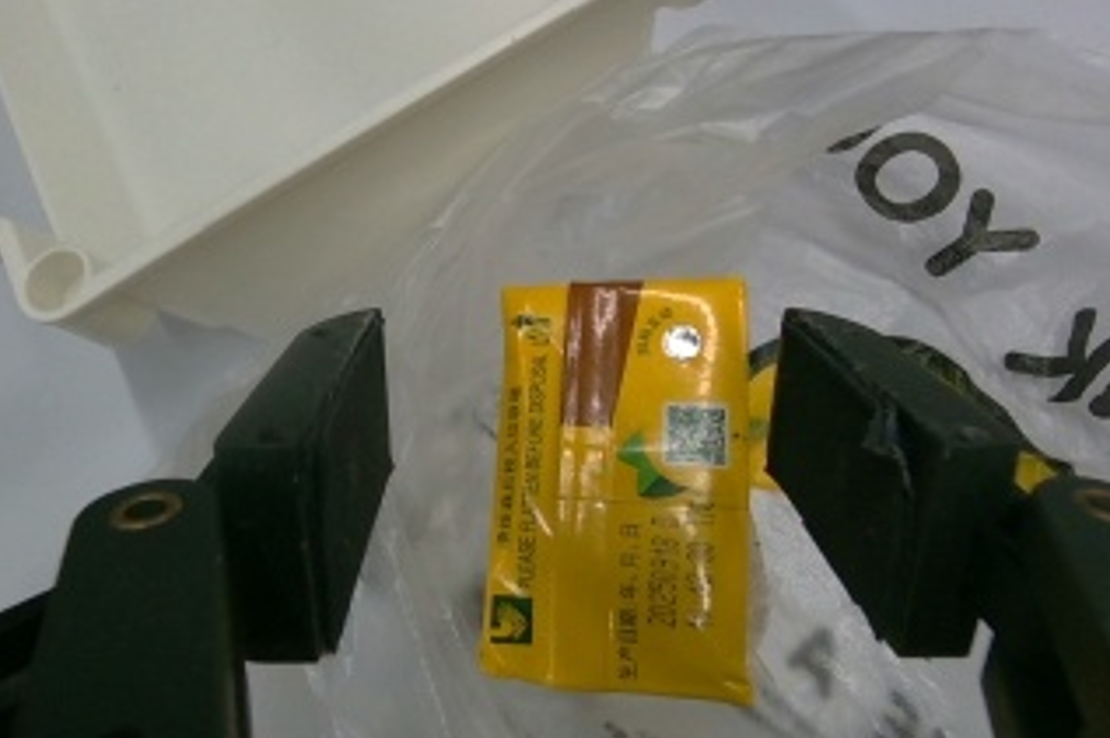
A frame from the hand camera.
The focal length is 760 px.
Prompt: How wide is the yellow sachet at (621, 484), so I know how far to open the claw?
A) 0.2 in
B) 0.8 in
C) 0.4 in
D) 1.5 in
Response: D)

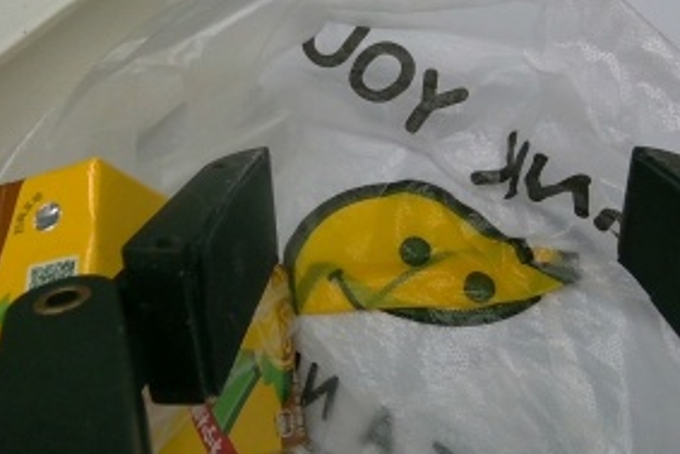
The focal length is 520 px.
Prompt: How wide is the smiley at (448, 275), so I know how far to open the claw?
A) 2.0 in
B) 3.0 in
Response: A)

